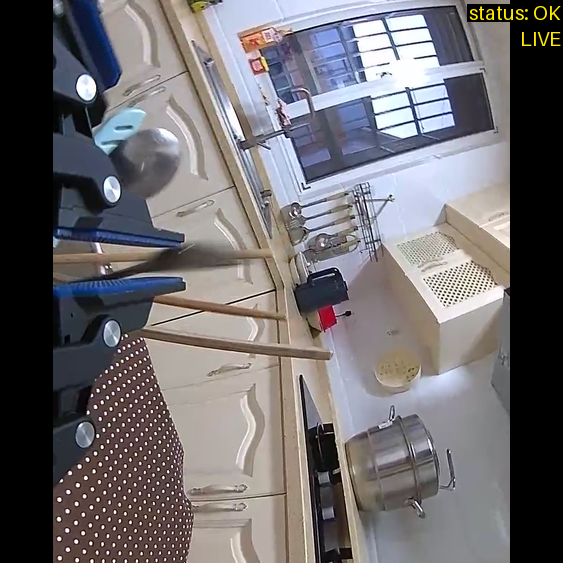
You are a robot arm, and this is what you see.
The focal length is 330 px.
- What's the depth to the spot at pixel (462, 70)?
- ~1.40 m
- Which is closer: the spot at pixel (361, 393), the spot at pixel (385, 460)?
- the spot at pixel (385, 460)
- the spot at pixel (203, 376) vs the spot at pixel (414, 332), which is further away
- the spot at pixel (414, 332)
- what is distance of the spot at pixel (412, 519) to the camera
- ~0.85 m
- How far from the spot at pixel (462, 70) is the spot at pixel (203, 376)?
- ~2.03 m
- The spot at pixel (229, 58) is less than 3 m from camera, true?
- yes
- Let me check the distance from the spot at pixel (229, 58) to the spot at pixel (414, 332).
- ~1.63 m
